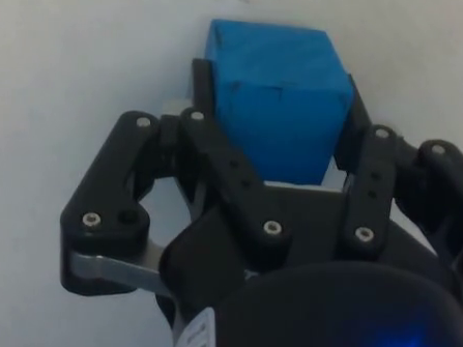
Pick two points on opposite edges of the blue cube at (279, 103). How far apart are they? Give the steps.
Actual size: about 4.6 cm
Edge pixels: (214, 97), (348, 111)
Size in the image = sqrt((348 - 214)^2 + (111 - 97)^2) = 135 px
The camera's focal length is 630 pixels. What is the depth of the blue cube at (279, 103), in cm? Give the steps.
Depth = focal length * actual size / size in the image = 630 * 4.6 / 135 = 21.5 cm
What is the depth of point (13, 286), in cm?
37.0
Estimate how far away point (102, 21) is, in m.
0.270
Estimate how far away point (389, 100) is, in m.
0.302
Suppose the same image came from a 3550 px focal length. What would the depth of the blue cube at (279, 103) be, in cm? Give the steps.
Depth = focal length * actual size / size in the image = 3550 * 4.6 / 135 = 121.0 cm
